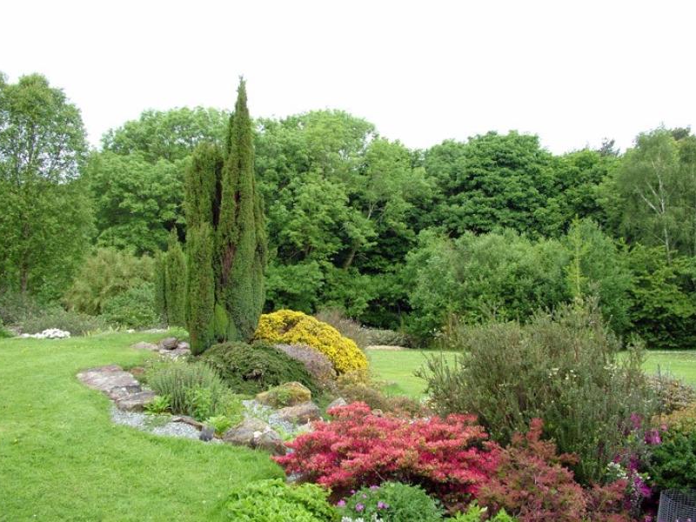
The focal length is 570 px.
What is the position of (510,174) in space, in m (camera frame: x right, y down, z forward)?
(9.00, -4.81, 31.86)

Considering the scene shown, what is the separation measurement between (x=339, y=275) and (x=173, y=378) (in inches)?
908

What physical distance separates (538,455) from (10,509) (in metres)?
4.03

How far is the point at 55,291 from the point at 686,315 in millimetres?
26831

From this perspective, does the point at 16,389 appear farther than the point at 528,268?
No

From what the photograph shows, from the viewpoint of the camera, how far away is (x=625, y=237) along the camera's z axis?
3046 cm

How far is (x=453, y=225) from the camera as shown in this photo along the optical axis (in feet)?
103

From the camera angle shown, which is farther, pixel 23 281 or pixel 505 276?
pixel 505 276

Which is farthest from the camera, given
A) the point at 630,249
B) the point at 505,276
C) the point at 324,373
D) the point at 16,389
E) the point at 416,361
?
the point at 630,249

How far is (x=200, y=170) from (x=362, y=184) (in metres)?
20.9

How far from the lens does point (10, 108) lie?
59.6ft

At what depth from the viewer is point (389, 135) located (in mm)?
33912

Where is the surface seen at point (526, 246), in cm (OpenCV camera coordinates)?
(802, -64, 2575)

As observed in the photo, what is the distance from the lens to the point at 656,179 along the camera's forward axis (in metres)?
29.6

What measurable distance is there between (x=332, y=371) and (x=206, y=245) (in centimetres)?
313

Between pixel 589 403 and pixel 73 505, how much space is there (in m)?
4.07

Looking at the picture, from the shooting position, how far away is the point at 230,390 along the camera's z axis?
290 inches

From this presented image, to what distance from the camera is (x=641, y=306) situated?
26786 millimetres

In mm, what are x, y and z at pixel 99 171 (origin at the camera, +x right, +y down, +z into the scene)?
(-10712, -3844, 24495)

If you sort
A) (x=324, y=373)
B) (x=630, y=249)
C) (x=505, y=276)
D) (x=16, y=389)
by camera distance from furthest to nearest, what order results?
(x=630, y=249), (x=505, y=276), (x=324, y=373), (x=16, y=389)

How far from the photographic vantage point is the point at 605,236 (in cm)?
2855

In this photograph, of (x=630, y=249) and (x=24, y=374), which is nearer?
(x=24, y=374)

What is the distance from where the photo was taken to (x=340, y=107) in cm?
3375
